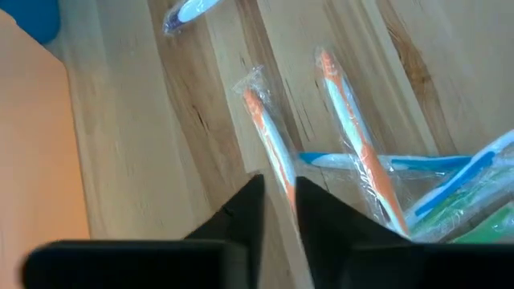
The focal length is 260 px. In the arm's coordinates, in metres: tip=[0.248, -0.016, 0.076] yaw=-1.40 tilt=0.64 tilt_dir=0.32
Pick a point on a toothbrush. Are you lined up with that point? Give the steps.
Toothbrush: pixel (340, 91)
Going straight down, the gripper lands at: (286, 204)
Offset right in the image ~ 0.042 m
Offset up in the image ~ 0.080 m
Image right, in the arm's axes = (cos(yaw), sin(yaw)) = (cos(-1.40), sin(-1.40)) = (0.170, -0.985)
Image up, in the arm's axes = (-sin(yaw), cos(yaw)) = (0.985, 0.170)
Move = offset right * image right + offset up * image up = 0.042 * (0.170, -0.985) + 0.080 * (0.985, 0.170) = (0.086, -0.028) m
New position = tip + move = (0.248, -0.016) + (0.086, -0.028) = (0.334, -0.044) m
Length of the move = sqrt(0.086**2 + (-0.028)**2) = 0.090 m
Lined up (within 0.02 m)? 0.090 >= 0.02, so no
